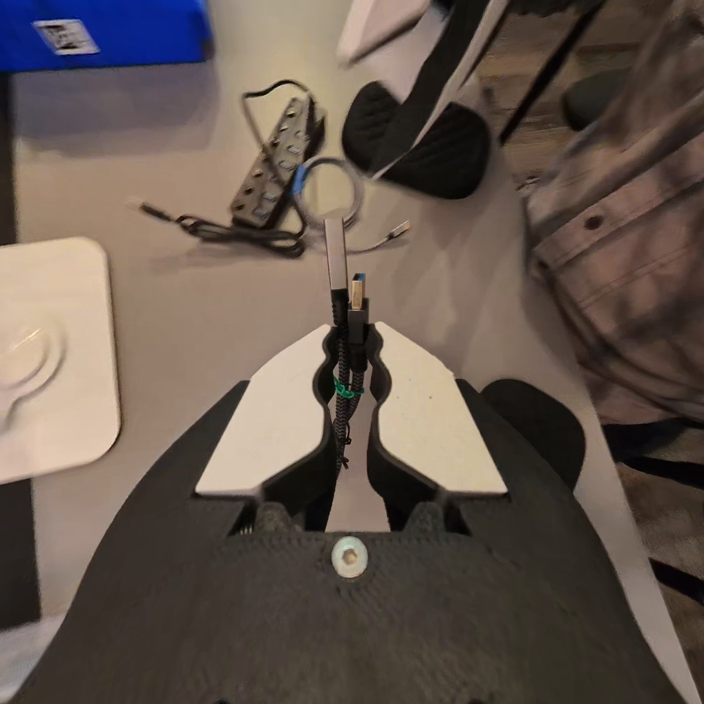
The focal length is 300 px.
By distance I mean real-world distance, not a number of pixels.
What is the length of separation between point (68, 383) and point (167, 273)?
14.0 cm

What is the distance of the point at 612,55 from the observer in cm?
150.1

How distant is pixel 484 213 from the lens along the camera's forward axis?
1.218 feet

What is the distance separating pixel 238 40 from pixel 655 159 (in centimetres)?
48.8

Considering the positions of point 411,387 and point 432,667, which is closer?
point 432,667

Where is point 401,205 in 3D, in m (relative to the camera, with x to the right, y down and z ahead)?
(0.061, -0.180, 0.362)

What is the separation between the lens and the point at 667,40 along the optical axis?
24.4 cm

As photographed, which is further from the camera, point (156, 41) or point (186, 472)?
point (156, 41)

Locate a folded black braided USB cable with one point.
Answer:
(343,365)

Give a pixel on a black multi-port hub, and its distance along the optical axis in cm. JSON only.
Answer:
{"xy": [281, 165], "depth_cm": 32.9}

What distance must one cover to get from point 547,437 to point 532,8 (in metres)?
0.367

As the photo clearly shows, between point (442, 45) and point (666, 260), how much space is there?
27.2 centimetres

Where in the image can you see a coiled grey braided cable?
[331, 190]

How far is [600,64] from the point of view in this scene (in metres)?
1.479

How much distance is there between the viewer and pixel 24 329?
28.3 centimetres

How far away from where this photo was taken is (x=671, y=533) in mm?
1085

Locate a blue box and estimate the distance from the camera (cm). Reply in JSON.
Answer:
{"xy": [99, 34], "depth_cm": 32.2}

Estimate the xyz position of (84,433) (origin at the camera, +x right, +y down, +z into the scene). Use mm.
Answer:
(-251, 76, 277)

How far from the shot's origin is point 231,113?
36.1 cm

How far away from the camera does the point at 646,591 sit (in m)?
0.308

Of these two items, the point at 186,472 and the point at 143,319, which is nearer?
the point at 186,472
